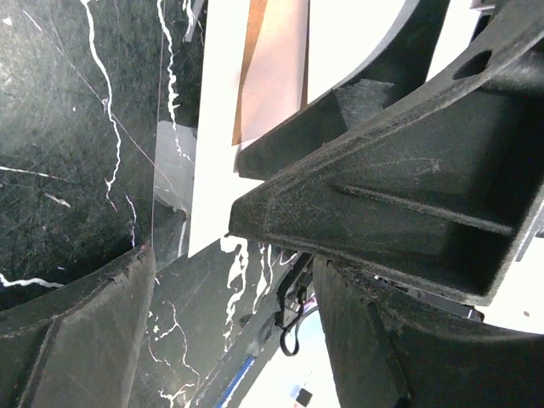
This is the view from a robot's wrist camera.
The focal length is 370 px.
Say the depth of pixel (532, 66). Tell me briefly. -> In camera coordinates, pixel (532, 66) has a depth of 3.6 inches.
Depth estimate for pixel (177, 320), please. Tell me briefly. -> Measured from the camera, pixel (177, 320) is 7.5 inches away.
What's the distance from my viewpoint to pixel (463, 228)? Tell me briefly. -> Measured from the camera, pixel (463, 228) is 4.6 inches away.
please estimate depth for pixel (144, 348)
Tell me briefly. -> Along the camera's viewing axis, pixel (144, 348) is 6.8 inches out.
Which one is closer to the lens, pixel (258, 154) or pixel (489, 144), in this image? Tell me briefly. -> Looking at pixel (258, 154) and pixel (489, 144), what sits nearer the lens is pixel (489, 144).
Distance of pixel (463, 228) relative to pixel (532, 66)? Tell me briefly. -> From pixel (532, 66) to pixel (463, 228) it is 1.9 inches.
